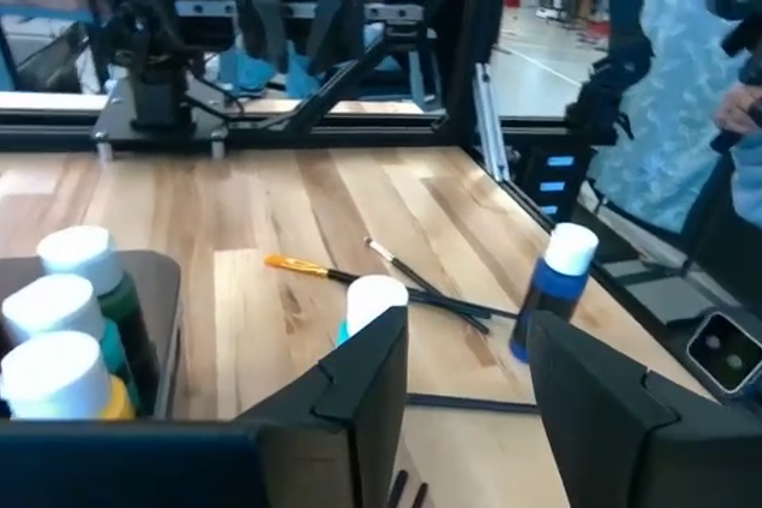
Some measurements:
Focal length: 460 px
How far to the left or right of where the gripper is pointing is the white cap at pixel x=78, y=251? Something like 157 millimetres left.
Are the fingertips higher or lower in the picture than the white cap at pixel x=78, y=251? In the picture, the fingertips appear lower than the white cap at pixel x=78, y=251.
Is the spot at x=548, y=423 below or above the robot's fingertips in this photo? The spot at x=548, y=423 appears below the robot's fingertips in the photo.
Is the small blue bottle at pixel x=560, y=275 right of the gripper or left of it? From what I can see, right.
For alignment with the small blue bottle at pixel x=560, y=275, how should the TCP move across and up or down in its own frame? Move the gripper 67 millimetres right and 48 millimetres down.
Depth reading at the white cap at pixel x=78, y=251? It's about 188 millimetres away.
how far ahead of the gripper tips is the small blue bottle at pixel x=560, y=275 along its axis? 157 millimetres in the pointing direction.
